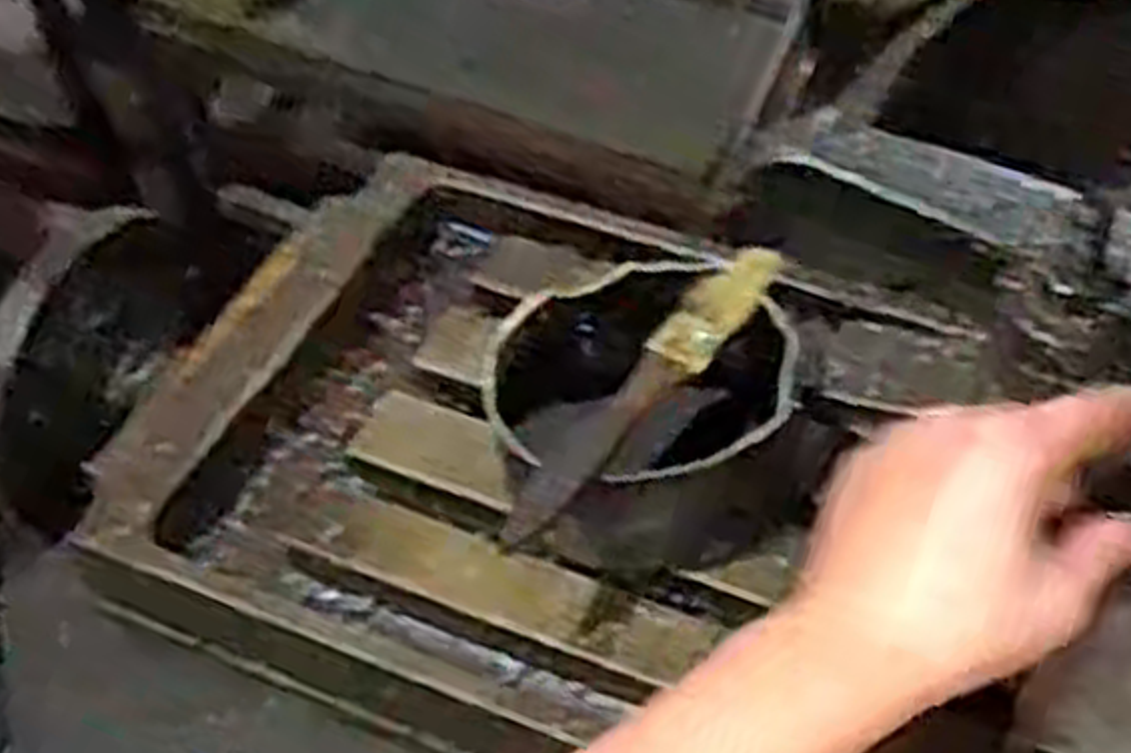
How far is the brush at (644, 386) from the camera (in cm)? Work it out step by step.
Opposite edges: (770, 250), (498, 545)
Actual span across the view ~ 14.0 cm
Apparent span = sqrt((770 - 498)**2 + (545 - 250)**2) = 401 px
Focal length ~ 1560 px
Distance = focal length * actual span / apparent span = 1560 * 14.0 / 401 = 54.5 cm
